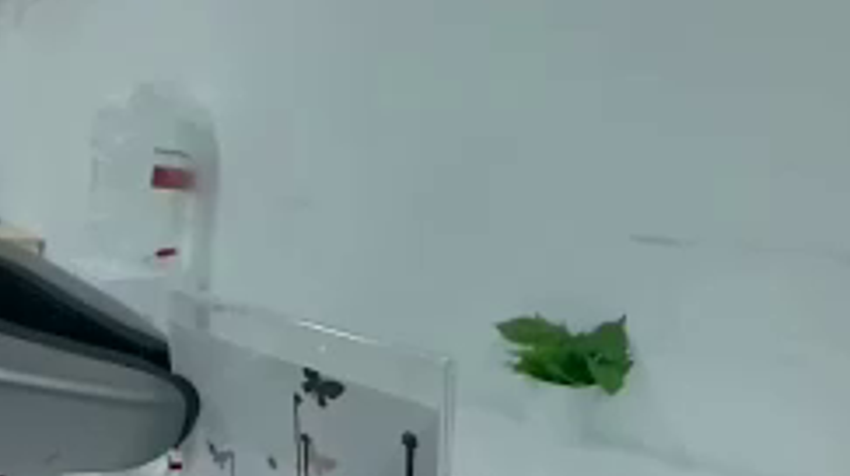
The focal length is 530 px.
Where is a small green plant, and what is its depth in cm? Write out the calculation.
Pixel: (554, 355)
Edge pixels: (515, 355), (631, 355)
Size in the image = 631 − 515 = 116 px
Actual size ≈ 16.0 cm
Depth = focal length × actual size ÷ size in the image = 530 × 16.0 ÷ 116 = 73.1 cm
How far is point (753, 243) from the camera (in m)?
0.630
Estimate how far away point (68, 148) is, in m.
1.969
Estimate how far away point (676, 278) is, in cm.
68.6
